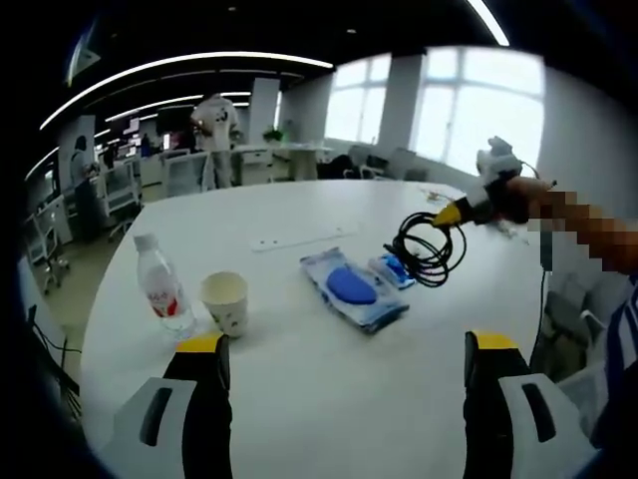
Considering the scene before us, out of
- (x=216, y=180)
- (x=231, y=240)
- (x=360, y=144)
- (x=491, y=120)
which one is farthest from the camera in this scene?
(x=360, y=144)

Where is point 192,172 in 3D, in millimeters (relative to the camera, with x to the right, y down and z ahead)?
(-1107, -549, 1221)

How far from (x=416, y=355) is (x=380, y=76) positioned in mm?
3769

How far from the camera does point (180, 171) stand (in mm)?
1098

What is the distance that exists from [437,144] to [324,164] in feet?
4.906

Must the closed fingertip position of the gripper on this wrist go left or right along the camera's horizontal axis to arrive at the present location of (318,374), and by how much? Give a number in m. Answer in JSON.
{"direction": "left", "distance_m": 0.027}

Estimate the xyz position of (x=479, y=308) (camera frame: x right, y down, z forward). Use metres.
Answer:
(0.305, 0.139, 0.380)

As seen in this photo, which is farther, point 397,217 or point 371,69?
point 371,69

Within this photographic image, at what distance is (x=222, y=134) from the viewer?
6.201ft

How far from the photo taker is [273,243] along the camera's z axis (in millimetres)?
506

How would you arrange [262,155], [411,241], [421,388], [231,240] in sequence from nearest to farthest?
[421,388], [231,240], [411,241], [262,155]

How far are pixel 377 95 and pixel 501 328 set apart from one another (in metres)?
3.596

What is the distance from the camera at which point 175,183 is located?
1.107 metres

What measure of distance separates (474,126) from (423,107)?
0.779 metres

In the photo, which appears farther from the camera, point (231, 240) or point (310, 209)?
point (310, 209)

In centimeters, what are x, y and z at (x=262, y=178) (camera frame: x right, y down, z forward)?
(-117.0, -100.5, 288.3)

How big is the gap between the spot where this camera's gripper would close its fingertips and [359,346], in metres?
0.193

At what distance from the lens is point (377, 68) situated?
2.577 m

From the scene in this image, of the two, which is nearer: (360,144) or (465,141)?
(465,141)

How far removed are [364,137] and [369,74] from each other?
1225mm

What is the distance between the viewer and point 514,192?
8.90 inches

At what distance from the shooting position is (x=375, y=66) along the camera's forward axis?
2.592 meters

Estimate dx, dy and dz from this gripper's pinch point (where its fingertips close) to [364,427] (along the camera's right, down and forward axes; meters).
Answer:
(0.029, 0.161, 0.054)

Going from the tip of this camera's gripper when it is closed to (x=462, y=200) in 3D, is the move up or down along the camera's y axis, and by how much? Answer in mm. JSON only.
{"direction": "up", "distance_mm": 117}

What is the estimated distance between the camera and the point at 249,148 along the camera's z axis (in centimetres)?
257.7

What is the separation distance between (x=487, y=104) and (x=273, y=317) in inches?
107.45

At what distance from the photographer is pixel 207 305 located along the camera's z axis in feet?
0.719
